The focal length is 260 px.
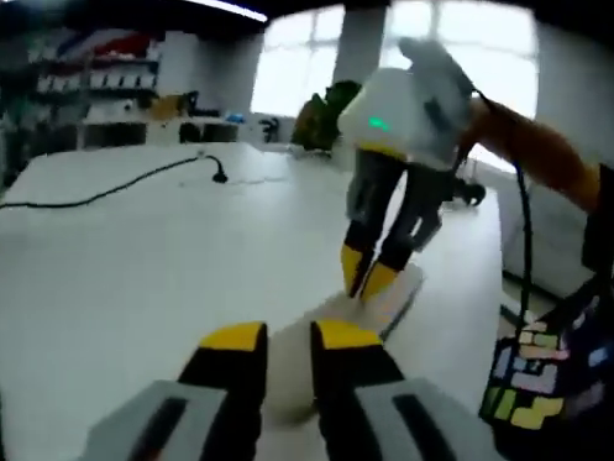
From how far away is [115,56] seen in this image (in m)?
2.776

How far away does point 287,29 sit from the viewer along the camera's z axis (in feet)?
10.222

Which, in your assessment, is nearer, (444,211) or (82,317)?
(82,317)

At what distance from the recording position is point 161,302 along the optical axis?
208 mm

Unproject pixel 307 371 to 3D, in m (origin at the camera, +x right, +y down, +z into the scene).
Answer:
(0.001, 0.100, 0.164)

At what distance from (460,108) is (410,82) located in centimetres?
3.0

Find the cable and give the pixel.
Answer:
(99, 193)

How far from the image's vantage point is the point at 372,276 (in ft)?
0.673

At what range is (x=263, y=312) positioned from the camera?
0.231 m

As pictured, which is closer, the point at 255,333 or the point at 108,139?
the point at 255,333

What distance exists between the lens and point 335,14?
2.535 metres

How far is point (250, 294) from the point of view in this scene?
249mm

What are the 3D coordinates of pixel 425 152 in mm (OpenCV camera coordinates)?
(63, -39, 120)

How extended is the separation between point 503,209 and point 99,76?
5.951m

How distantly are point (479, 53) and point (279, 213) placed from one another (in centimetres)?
268.6

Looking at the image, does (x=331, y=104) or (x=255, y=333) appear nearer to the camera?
(x=255, y=333)

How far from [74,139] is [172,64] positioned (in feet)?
7.776

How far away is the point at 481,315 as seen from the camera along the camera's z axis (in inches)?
10.07
